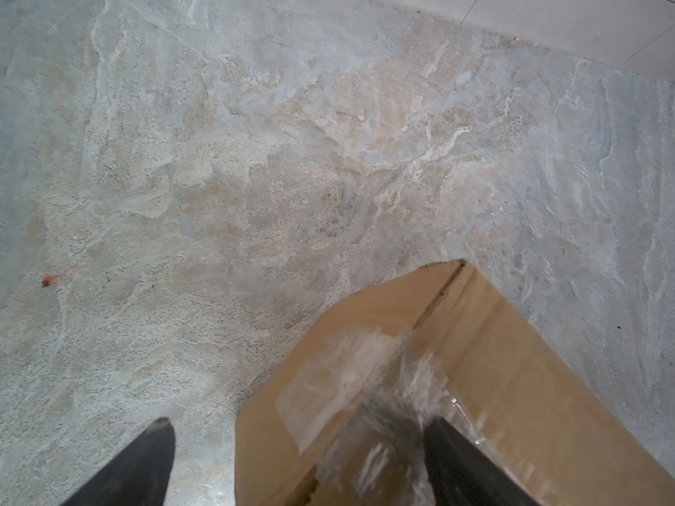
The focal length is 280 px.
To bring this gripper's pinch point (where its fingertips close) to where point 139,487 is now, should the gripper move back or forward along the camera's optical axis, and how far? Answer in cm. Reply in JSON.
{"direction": "back", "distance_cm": 2.7}

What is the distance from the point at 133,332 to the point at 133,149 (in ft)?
0.500

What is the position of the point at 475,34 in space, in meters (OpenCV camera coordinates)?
(0.186, -0.282, 0.444)

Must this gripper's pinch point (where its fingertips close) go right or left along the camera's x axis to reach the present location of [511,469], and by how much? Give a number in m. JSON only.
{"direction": "right", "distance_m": 0.069}

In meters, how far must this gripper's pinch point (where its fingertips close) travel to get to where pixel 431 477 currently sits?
0.044

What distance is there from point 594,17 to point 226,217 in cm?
60.0

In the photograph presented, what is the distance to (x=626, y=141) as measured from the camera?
490 millimetres

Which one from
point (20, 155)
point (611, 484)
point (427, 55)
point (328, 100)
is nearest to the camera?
point (611, 484)

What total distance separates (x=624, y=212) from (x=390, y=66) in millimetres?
364

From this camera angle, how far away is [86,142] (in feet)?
0.730

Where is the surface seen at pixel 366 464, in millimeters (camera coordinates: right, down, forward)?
(8, 57, 80)

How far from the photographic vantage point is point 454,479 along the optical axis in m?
0.076

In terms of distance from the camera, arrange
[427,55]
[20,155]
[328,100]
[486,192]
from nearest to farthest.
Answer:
1. [20,155]
2. [328,100]
3. [486,192]
4. [427,55]

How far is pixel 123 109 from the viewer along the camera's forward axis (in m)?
0.242

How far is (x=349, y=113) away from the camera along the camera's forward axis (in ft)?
1.082

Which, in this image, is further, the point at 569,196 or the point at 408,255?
the point at 569,196

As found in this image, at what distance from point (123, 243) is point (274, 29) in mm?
275

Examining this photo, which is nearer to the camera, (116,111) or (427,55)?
(116,111)

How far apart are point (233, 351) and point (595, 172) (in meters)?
0.518

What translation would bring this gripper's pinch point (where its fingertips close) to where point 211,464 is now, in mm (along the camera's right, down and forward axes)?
(-81, 93, 104)

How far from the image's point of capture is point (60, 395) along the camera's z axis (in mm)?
171

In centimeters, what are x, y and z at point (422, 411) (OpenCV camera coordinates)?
(2.5, 4.6, 8.9)

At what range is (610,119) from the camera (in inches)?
19.41

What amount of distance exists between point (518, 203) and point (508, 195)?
0.050ft

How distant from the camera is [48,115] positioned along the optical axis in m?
0.218

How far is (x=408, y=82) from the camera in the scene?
0.375m

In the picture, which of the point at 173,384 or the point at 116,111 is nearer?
the point at 173,384
